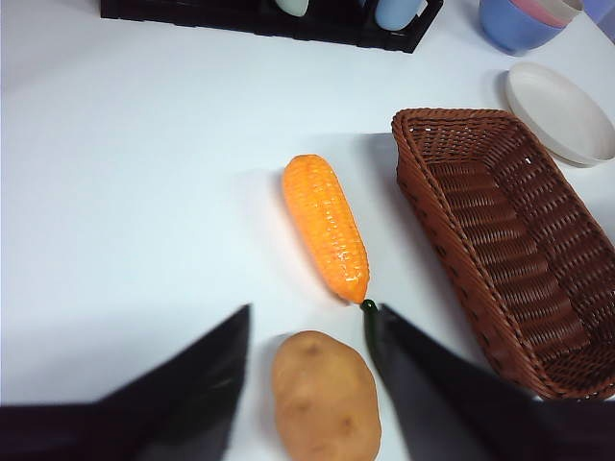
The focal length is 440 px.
> To get my fingers lined up with the basket seen at [524, 252], which way and how far do I move sideways? Tell me briefly.
About 21.3 cm to the right, I think.
> For the fingers to point straight at the potato, how much horizontal and vertical travel is needed? Tell me briefly.
Move 0.7 cm to the right and 10.9 cm down.
> Give the along-axis distance from the fingertip plane to the basket seen at [524, 252]. Tell me briefly.
That'd be 29.6 cm.
> How much more forward travel do the fingers need to be level with the potato? Tell me briefly.
Approx. 7.2 cm.
